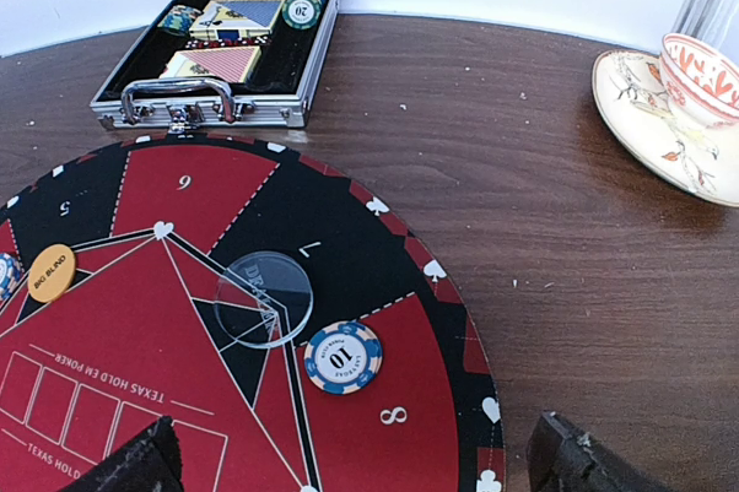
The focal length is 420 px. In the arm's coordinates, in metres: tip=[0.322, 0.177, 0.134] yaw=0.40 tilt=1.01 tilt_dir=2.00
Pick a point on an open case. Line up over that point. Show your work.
Open case: pixel (217, 46)
Going straight down, the gripper lands at: (371, 462)
Gap right in the image ~ -0.139 m
Gap up in the image ~ 0.351 m
Image right, in the arm's axes = (cos(yaw), sin(yaw)) = (cos(0.40), sin(0.40)) = (0.921, 0.389)
Image up, in the arm's axes = (-sin(yaw), cos(yaw)) = (-0.389, 0.921)
Move = gap right * image right + gap up * image up = -0.139 * (0.921, 0.389) + 0.351 * (-0.389, 0.921) = (-0.265, 0.269) m
Target = tip + move = (0.322, 0.177) + (-0.265, 0.269) = (0.057, 0.446) m
Distance to move = sqrt((-0.265)**2 + 0.269**2) = 0.378 m
Lined up already (within 0.02 m)? 0.378 >= 0.02, so no
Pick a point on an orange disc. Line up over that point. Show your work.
Orange disc: pixel (49, 271)
Going straight down, the gripper lands at: (371, 462)
Gap right in the image ~ -0.239 m
Gap up in the image ~ 0.111 m
Image right, in the arm's axes = (cos(yaw), sin(yaw)) = (cos(0.40), sin(0.40)) = (0.921, 0.389)
Image up, in the arm's axes = (-sin(yaw), cos(yaw)) = (-0.389, 0.921)
Move = gap right * image right + gap up * image up = -0.239 * (0.921, 0.389) + 0.111 * (-0.389, 0.921) = (-0.263, 0.009) m
Target = tip + move = (0.322, 0.177) + (-0.263, 0.009) = (0.059, 0.186) m
Distance to move = sqrt((-0.263)**2 + 0.009**2) = 0.263 m
Lined up already (within 0.02 m)? 0.263 >= 0.02, so no
